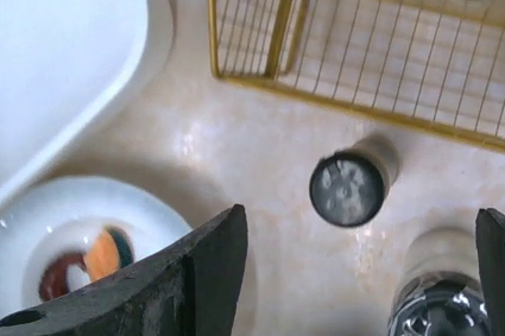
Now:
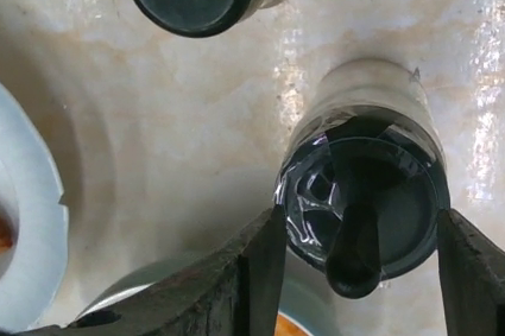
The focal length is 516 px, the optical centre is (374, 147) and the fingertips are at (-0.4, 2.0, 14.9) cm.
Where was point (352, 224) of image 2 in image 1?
out of view
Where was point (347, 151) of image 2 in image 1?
[437, 303]
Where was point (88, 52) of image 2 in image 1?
[252, 217]
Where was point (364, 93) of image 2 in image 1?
[446, 260]
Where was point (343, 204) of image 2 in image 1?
out of view
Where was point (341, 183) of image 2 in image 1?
[433, 324]
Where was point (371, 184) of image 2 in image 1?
[452, 326]
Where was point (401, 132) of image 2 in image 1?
[471, 292]
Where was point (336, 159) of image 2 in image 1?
[430, 308]
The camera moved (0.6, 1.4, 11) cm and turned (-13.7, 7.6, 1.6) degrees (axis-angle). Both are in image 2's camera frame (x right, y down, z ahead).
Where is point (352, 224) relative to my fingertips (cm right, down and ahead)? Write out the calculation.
In image 1: out of view, so can't triangulate
Depth by eye ≈ 15.7 cm
Right of the camera = (x − centre x) × depth / focal length = (352 − 374) × 15.7 / 516 = -0.7 cm
Down from the camera = (y − centre y) × depth / focal length = (224 − 147) × 15.7 / 516 = 2.3 cm
Offset = (right, down, depth) − fingertips = (-0.7, 2.3, 15.7) − (-0.4, 2.0, 14.9) = (-0.3, 0.3, 0.8) cm
Would the fingertips close on that exact spot? yes
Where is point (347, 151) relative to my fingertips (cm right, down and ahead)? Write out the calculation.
In image 1: (437, 303)
Lens distortion: small, but the point shifts too little to triangulate reliably
Depth by eye ≈ 16.9 cm
Right of the camera = (x − centre x) × depth / focal length = (347 − 374) × 16.9 / 516 = -0.9 cm
Down from the camera = (y − centre y) × depth / focal length = (151 − 147) × 16.9 / 516 = 0.1 cm
Offset = (right, down, depth) − fingertips = (-0.9, 0.1, 16.9) − (-0.4, 2.0, 14.9) = (-0.5, -1.9, 2.0) cm
Would the fingertips close on that exact spot? no
